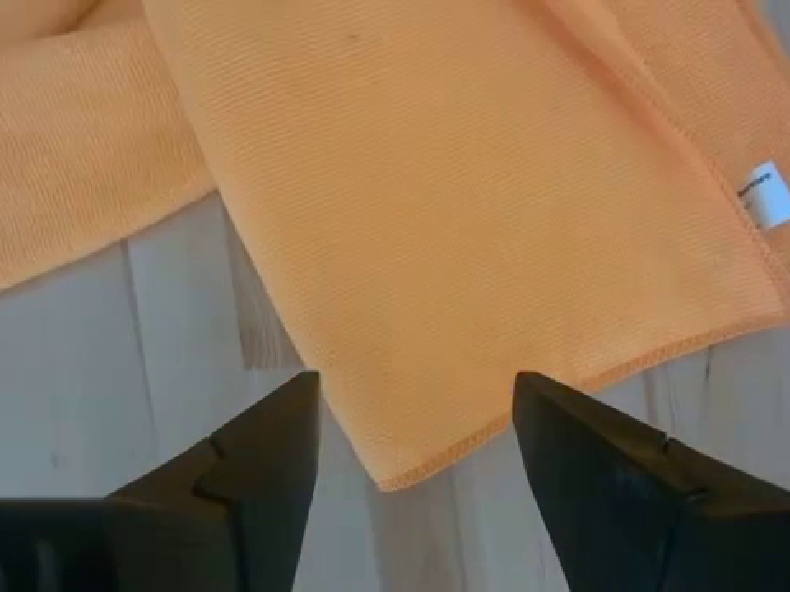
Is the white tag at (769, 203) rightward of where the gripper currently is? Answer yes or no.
yes
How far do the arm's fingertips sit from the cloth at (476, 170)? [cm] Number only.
11.3
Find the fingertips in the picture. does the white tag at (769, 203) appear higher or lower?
higher
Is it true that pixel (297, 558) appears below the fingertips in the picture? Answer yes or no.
yes
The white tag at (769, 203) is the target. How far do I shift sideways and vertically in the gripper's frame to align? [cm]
13.5 to the right / 2.1 up
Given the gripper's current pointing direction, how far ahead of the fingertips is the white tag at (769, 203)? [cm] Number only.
9.6
